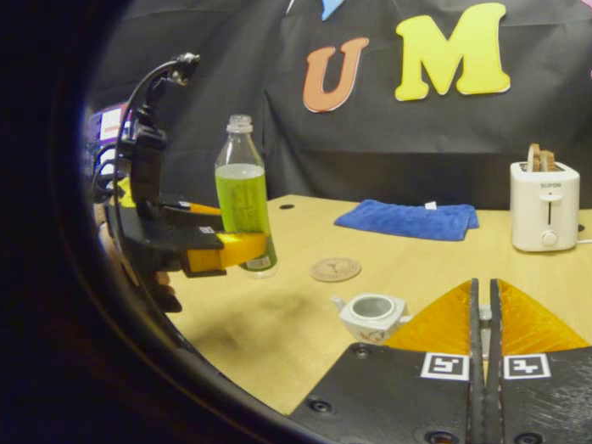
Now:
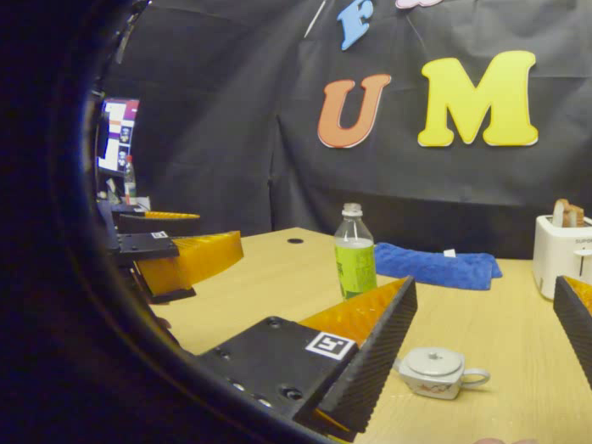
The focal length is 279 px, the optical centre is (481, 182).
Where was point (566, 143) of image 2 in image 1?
[539, 88]
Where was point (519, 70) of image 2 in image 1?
[490, 20]
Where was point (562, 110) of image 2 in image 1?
[534, 56]
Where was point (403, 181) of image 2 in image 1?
[383, 138]
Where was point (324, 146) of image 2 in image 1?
[309, 112]
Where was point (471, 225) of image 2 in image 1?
[452, 177]
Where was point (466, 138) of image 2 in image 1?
[441, 89]
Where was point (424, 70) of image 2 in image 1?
[398, 29]
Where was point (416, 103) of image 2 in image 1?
[392, 61]
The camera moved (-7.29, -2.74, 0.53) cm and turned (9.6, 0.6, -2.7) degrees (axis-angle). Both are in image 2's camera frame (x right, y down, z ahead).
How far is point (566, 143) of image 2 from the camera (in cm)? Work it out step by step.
Match in image 1: (539, 88)
Lens distortion: too large to triangulate
Depth by eye ≈ 71.1 cm
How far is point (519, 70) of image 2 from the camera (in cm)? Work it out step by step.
Match in image 1: (490, 20)
Lens distortion: too large to triangulate
Depth by eye ≈ 76.2 cm
